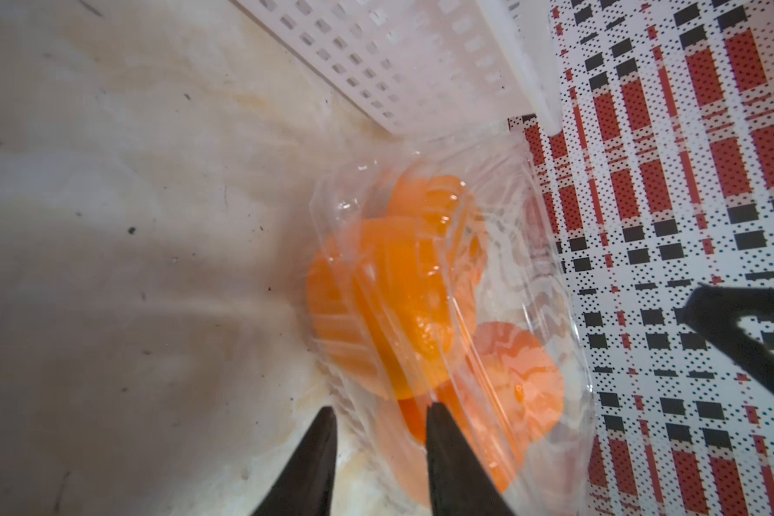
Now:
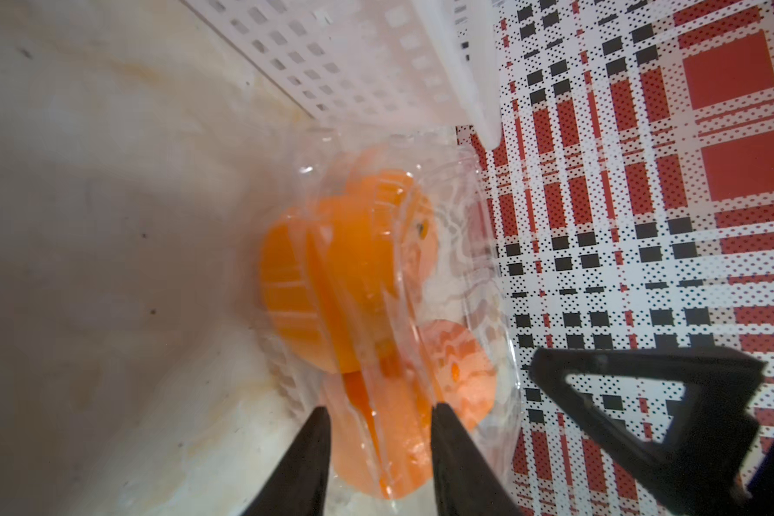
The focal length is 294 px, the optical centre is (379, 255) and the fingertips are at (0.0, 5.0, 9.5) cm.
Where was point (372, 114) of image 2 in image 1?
[433, 114]
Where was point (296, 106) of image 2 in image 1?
[365, 116]
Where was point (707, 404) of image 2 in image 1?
out of view
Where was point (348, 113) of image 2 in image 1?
[411, 116]
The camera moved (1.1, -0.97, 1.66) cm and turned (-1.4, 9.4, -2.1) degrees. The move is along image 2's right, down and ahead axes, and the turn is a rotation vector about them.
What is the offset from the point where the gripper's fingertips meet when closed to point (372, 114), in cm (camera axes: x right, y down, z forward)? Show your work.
Same point in image 1: (433, 114)
Lens distortion: small
Without the rotation = (433, 114) rotated by (1.4, -9.4, 2.1) degrees = (390, 109)
Disparity in x = 390 - 372 = 18 px
Pixels from centre = 390 - 379 = 11 px
Depth = (focal length * move right - pixels from centre * move ahead) / disparity = (294 * 1.1 - 11 * 1.66) / 18 = (323.4 - 18.26) / 18 = 305.14 / 18 = 17.0 cm
Right of the camera ≈ -0.4 cm
Down from the camera ≈ -7.6 cm
Offset = (right, down, depth) - fingertips = (-0.4, -7.6, 17.0) - (0.0, 5.0, 9.5) = (-0.4, -12.6, 7.5) cm
Would the fingertips close on that exact spot? no
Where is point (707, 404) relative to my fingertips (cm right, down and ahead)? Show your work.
Same point in image 1: out of view, so can't triangulate
Depth by eye ≈ 11.9 cm
Right of the camera ≈ 13.4 cm
Down from the camera ≈ 5.7 cm
Offset = (right, down, depth) - fingertips = (13.4, 5.7, 11.9) - (0.0, 5.0, 9.5) = (13.4, 0.7, 2.4) cm
Would the fingertips close on that exact spot? no
